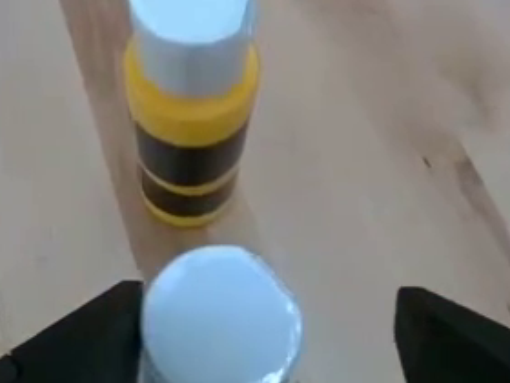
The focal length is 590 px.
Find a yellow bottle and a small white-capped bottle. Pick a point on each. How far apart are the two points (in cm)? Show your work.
Yellow bottle: at (188, 103), depth ≈ 13.8 cm
Small white-capped bottle: at (217, 329), depth ≈ 9.5 cm
Difference in the image plane ≈ 4.4 cm
Depth difference = 13.8 - 9.5 = 4.3 cm
Total distance = sqrt(difference in the image plane^2 + depth difference^2) = sqrt(4.4^2 + 4.3^2) = 6.2 cm
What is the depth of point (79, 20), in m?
0.238
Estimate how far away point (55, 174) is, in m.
0.213
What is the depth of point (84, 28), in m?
0.237
